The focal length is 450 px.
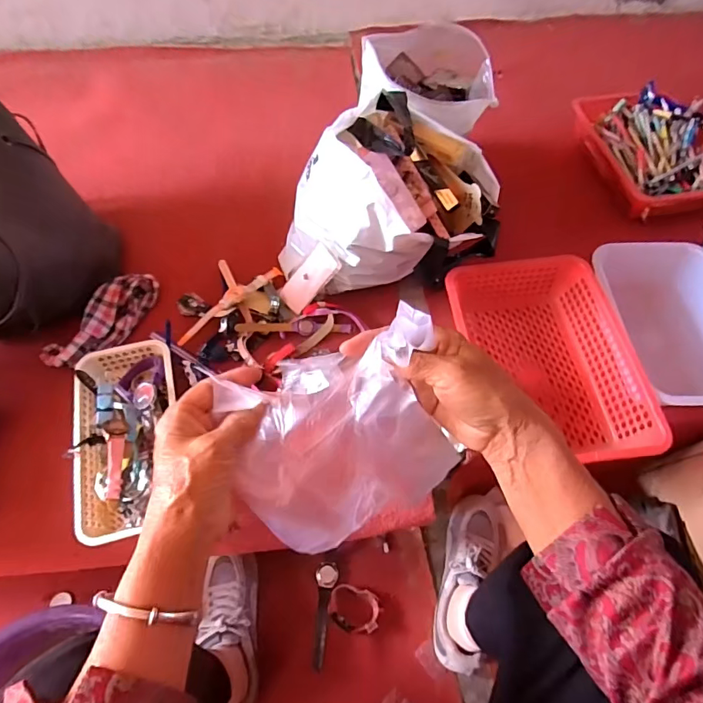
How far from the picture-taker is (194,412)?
322 millimetres

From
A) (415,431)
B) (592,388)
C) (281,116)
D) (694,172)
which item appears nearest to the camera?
(415,431)

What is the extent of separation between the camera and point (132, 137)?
1007 mm

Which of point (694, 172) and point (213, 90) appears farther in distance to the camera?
point (213, 90)

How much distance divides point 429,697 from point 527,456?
0.535m

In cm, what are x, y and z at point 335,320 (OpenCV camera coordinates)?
(-2.6, -5.1, 72.9)

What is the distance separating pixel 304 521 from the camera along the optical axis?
357 millimetres

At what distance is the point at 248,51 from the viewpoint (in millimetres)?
1245

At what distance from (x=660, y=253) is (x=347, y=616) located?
790 millimetres

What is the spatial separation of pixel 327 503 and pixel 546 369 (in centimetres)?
49.9

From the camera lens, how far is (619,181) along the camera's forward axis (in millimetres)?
900

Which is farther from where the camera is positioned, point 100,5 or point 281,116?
point 100,5

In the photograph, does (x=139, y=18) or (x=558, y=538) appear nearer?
(x=558, y=538)

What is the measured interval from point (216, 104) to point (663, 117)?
985 mm

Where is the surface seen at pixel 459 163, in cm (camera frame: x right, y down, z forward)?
(16.1, -28.0, 67.8)

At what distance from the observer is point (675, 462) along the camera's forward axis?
743mm

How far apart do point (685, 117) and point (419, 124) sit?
61.6 cm

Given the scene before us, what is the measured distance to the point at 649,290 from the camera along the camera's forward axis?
0.792 metres

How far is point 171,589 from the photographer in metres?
0.274

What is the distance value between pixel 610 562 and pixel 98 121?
48.61 inches

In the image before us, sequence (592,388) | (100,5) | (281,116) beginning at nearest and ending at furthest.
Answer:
(592,388) < (281,116) < (100,5)

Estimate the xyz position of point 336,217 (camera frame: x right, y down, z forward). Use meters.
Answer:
(-0.021, -0.192, 0.650)

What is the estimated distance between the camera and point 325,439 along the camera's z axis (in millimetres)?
333
